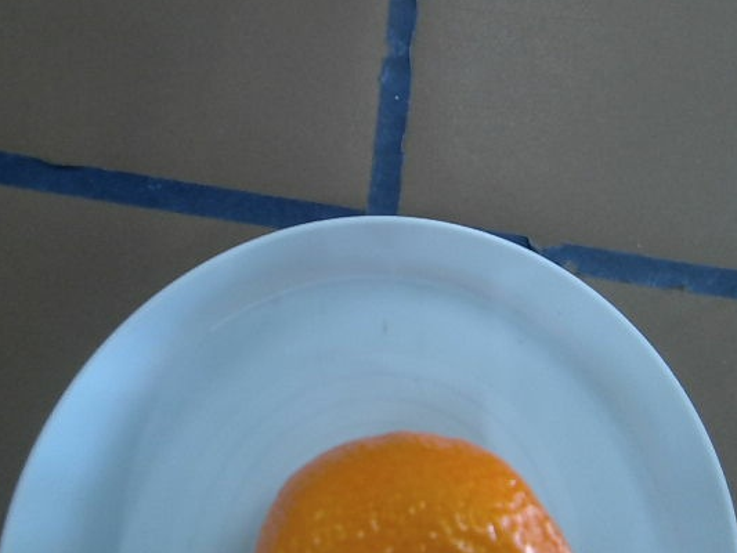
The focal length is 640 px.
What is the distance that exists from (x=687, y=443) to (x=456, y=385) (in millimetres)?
68

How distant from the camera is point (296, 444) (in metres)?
0.180

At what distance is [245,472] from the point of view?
6.96 inches

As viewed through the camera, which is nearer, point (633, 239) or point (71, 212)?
point (71, 212)

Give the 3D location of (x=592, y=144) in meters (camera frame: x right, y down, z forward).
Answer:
(0.074, -0.044, 0.213)

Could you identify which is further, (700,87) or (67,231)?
(700,87)

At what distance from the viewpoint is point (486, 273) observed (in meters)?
0.186

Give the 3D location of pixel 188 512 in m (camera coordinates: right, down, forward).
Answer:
(-0.048, 0.064, 0.172)

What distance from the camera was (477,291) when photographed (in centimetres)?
18.8

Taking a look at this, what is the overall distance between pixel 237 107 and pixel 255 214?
0.035 metres

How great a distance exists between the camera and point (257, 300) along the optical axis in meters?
0.179

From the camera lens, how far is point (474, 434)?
0.188 m

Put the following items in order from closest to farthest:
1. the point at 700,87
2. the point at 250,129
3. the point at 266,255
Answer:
the point at 266,255
the point at 250,129
the point at 700,87

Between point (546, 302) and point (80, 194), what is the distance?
0.140 meters

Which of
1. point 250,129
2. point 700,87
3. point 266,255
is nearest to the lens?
point 266,255

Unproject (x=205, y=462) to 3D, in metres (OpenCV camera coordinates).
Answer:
(-0.045, 0.051, 0.175)

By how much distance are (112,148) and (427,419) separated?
0.405 feet

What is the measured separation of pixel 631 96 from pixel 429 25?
73 mm

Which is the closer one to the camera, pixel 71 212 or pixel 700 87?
pixel 71 212

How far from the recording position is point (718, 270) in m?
0.212

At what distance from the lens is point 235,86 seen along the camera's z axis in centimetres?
19.8

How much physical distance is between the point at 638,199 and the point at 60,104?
0.605 ft

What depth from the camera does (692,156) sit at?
0.218m
